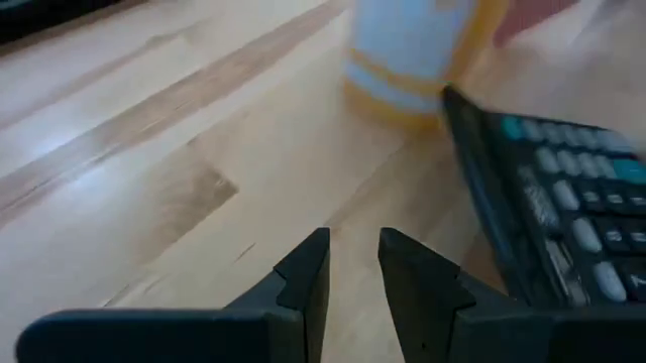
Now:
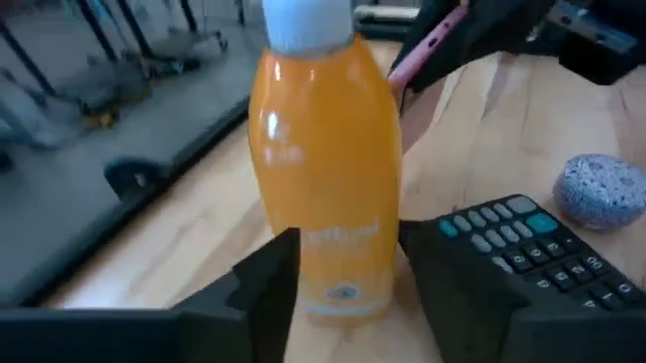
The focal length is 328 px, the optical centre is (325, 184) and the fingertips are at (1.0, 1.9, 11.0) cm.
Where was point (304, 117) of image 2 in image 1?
out of view
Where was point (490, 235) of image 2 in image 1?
[563, 157]
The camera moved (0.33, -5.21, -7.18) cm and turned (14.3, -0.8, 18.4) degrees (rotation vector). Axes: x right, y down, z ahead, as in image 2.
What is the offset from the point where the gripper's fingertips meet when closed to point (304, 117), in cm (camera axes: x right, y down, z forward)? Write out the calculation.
Match in image 1: out of view, so can't triangulate
Estimated depth ≈ 12.4 cm
Right of the camera = (x - centre x) · depth / focal length = (304 - 325) · 12.4 / 328 = -0.8 cm
Down from the camera = (y - centre y) · depth / focal length = (117 - 184) · 12.4 / 328 = -2.5 cm
Offset = (right, down, depth) - fingertips = (-0.8, -2.5, 12.4) - (1.0, 1.9, 11.0) = (-1.8, -4.4, 1.4) cm
Would closing now pinch that exact spot? no
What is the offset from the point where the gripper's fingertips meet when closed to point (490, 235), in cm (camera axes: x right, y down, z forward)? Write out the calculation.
Match in image 1: (563, 157)
Lens distortion: small
Corrected for the turn = (563, 157) rotated by (-14.3, 0.8, -18.4) degrees = (558, 164)
Disparity in y = 164 - 235 = -71 px
Pixels from centre = 164 - 184 = -20 px
Depth = (focal length · move down - pixels from centre · move ahead) / disparity = (328 · (-5.21) - (-20) · (-7.18)) / (-71) = (-1708.88 - 143.6) / (-71) = -1852.48 / (-71) = 26.1 cm
Right of the camera = (x - centre x) · depth / focal length = (490 - 325) · 26.1 / 328 = 13.1 cm
Down from the camera = (y - centre y) · depth / focal length = (235 - 184) · 26.1 / 328 = 4.1 cm
Offset = (right, down, depth) - fingertips = (13.1, 4.1, 26.1) - (1.0, 1.9, 11.0) = (12.1, 2.2, 15.1) cm
Would closing now pinch that exact spot? no
